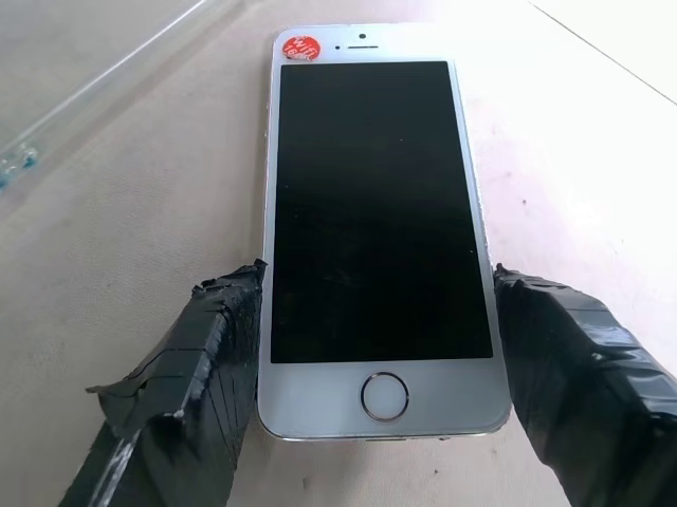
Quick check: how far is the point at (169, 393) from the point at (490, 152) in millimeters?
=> It's about 120 millimetres.
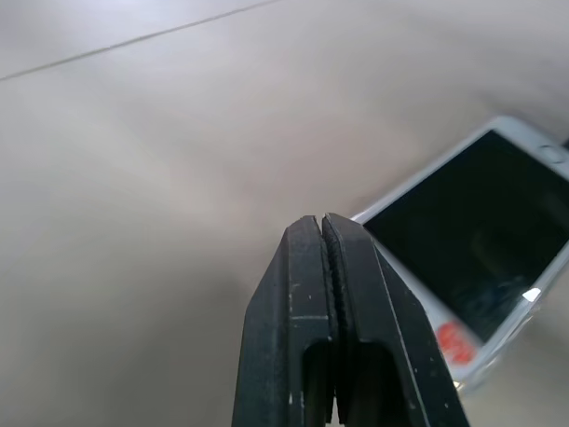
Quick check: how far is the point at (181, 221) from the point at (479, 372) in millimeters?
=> It's about 100 millimetres.
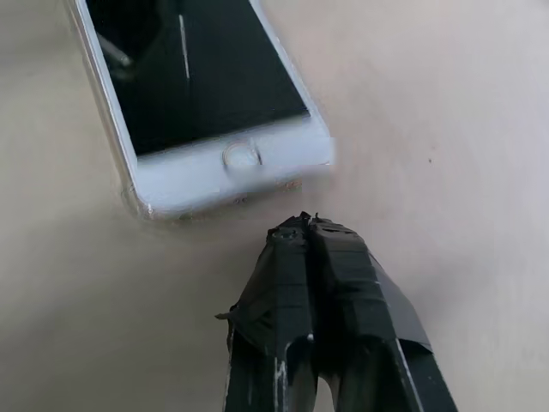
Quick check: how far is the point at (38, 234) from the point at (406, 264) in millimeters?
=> It's about 111 millimetres.
